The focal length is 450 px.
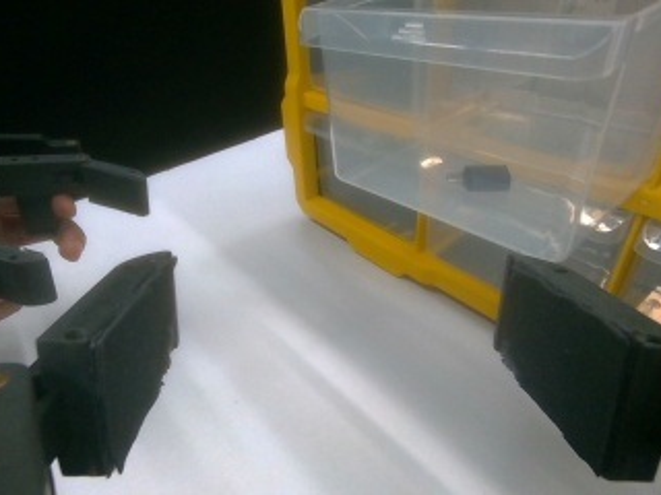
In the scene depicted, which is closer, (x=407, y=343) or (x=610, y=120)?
(x=610, y=120)

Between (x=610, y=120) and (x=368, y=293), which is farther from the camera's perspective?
(x=368, y=293)

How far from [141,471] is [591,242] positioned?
26.0cm

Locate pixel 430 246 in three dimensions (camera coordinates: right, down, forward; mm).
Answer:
(71, -1, 328)

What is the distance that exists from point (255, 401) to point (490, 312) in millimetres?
158

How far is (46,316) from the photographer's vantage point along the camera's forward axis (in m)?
0.329

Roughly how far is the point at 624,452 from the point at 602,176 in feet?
0.357

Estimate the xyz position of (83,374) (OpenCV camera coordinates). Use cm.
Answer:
(-3.4, 1.8, 6.0)

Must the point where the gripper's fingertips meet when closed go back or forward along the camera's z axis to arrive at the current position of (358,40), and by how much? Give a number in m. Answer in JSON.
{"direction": "forward", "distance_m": 0.049}

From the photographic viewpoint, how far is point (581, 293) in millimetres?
82

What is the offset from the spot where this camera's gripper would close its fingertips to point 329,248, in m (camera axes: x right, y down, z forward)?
(-0.001, -0.006, 0.272)

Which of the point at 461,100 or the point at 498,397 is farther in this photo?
the point at 498,397

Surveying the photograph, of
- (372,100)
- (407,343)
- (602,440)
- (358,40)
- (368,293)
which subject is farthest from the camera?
(368,293)

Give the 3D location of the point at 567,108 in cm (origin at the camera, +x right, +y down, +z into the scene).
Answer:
(7.3, -4.4, 14.6)

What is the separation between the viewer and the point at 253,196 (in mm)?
464

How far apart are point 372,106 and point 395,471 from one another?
0.177 m

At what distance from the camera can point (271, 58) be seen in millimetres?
703

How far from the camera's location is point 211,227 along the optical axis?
0.421m

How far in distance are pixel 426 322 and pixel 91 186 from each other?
0.226m

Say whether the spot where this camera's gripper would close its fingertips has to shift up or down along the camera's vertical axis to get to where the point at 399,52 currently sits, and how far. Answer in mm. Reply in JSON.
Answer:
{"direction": "up", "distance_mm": 71}

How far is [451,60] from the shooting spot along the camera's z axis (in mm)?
139

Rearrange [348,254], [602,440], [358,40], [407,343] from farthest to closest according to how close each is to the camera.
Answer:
[348,254] → [407,343] → [358,40] → [602,440]

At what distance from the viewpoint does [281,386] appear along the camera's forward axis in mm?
271

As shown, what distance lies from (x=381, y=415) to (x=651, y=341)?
0.201 metres

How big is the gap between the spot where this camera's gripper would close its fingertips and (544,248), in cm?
9.3

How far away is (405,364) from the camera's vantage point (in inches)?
11.10

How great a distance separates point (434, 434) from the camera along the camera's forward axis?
0.243m
